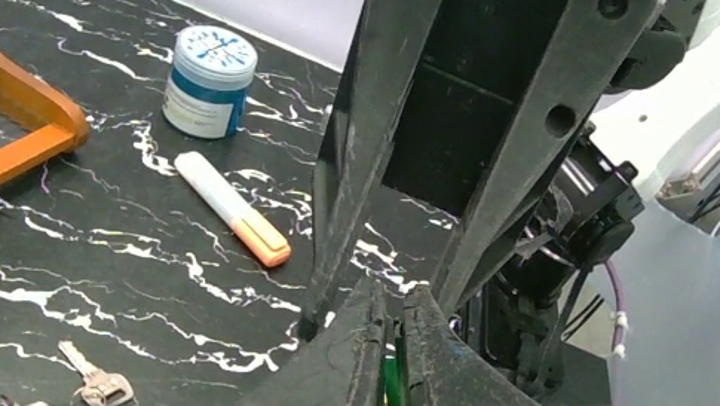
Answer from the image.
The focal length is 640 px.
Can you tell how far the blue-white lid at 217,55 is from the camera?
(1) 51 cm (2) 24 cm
(1) 51 cm
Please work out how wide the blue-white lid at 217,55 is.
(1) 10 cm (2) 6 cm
(2) 6 cm
